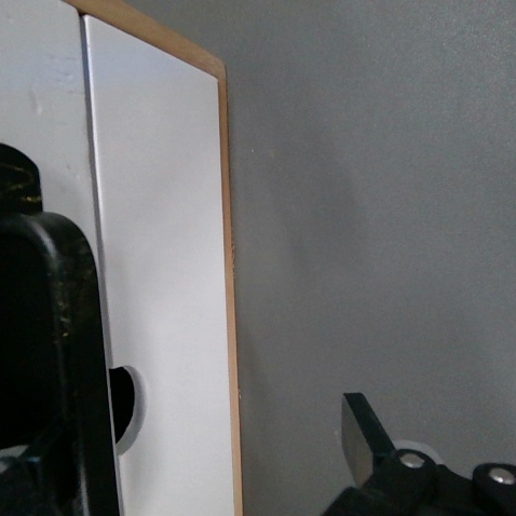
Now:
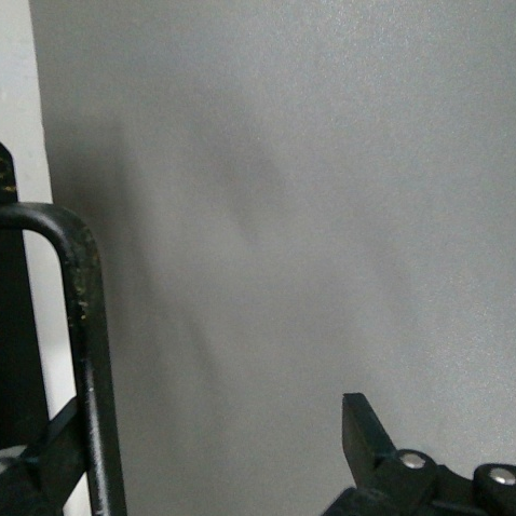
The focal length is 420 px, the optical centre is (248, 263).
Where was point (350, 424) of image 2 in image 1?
on the gripper
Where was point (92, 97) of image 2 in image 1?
[362, 95]
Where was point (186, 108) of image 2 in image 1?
[491, 98]
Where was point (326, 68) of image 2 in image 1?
out of view
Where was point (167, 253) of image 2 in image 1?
[447, 281]
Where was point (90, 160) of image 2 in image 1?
[352, 169]
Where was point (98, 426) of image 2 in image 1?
moved
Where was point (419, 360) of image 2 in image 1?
out of view
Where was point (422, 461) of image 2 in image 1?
on the gripper
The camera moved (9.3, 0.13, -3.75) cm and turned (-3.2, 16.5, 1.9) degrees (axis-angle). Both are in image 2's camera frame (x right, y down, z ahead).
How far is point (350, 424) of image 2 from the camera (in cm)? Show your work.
Same point in image 1: it moves with the camera, so can't triangulate
Depth ≈ 14.0 cm
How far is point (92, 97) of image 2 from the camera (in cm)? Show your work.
Same point in image 1: (362, 95)
Lens distortion: small
Without the rotation = (362, 95) rotated by (3.2, -16.5, -1.9) degrees = (234, 72)
Shift in x = 234 − 92 = 142 px
Pixels from centre = 234 − 248 = -14 px
Depth = (focal length × move right − pixels from centre × move ahead) ÷ shift = (420 × 9.3 − (-14) × (-3.75)) ÷ 142 = (3906 − 52.5) ÷ 142 = 3853.5 ÷ 142 = 27.1 cm
